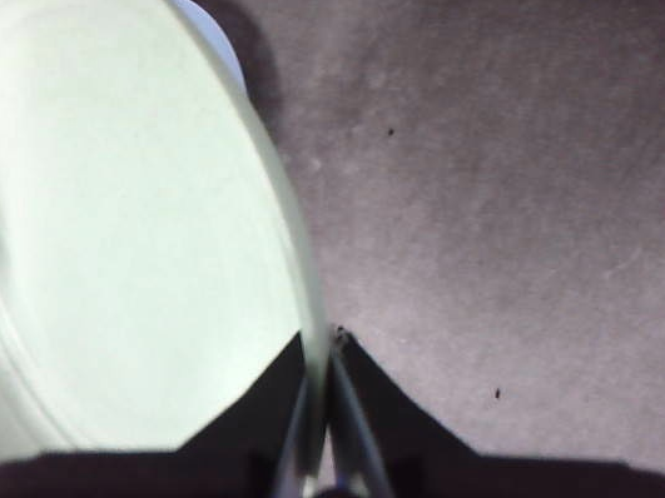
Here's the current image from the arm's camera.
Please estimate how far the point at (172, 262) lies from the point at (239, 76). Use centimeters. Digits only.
24.1
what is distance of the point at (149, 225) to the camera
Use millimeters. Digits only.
167
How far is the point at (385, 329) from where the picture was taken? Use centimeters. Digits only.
35.3
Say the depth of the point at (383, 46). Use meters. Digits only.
0.350
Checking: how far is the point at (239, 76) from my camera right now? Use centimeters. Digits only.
37.6
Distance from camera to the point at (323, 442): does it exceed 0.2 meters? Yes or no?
no
